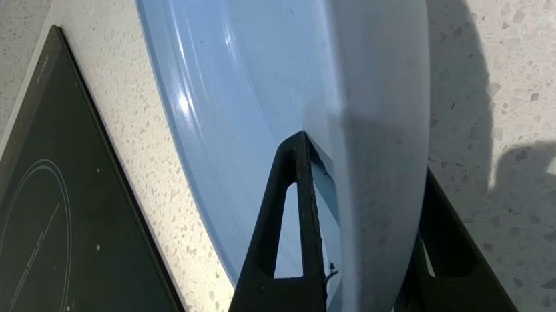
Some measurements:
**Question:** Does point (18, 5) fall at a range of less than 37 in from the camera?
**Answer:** Yes.

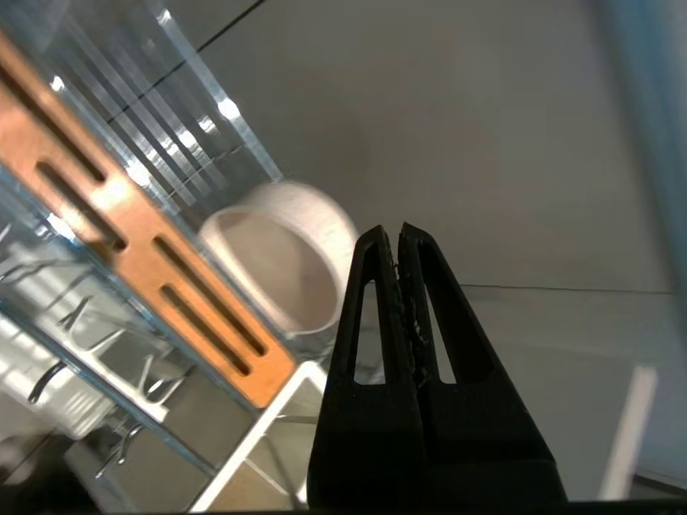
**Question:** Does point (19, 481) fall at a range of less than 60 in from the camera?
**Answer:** Yes.

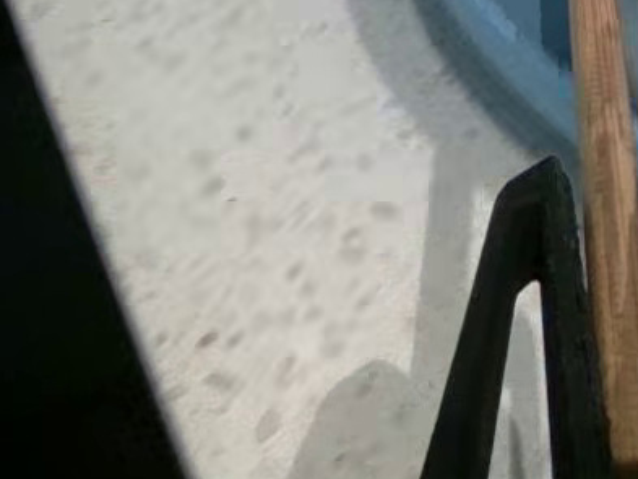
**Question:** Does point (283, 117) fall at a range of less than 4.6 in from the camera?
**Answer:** No.

